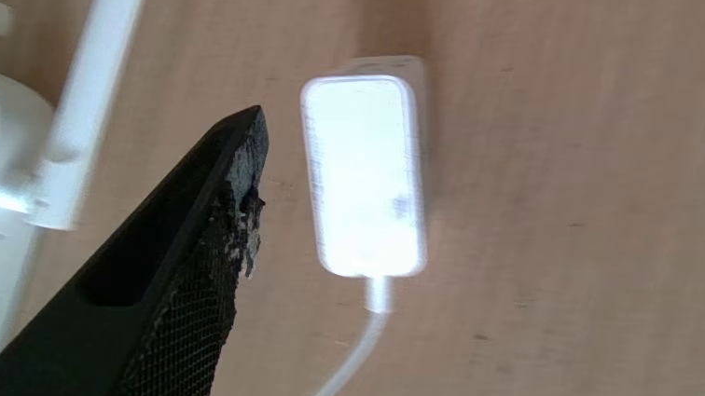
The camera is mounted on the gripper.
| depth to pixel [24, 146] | 222 mm. |
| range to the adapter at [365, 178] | 165 mm. |
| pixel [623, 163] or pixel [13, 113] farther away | Pixel [13, 113]. |
